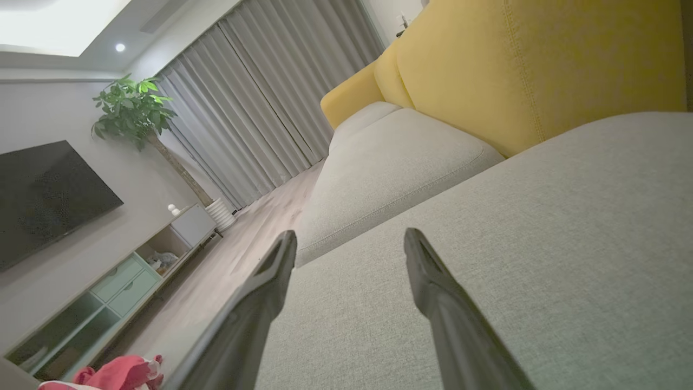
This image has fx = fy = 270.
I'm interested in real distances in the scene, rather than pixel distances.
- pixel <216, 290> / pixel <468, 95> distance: 1.8m
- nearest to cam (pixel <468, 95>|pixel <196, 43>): pixel <468, 95>
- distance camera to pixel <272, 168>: 3.8m
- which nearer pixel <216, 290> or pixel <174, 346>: pixel <174, 346>
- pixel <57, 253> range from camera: 1.9m
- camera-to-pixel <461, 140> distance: 0.6m
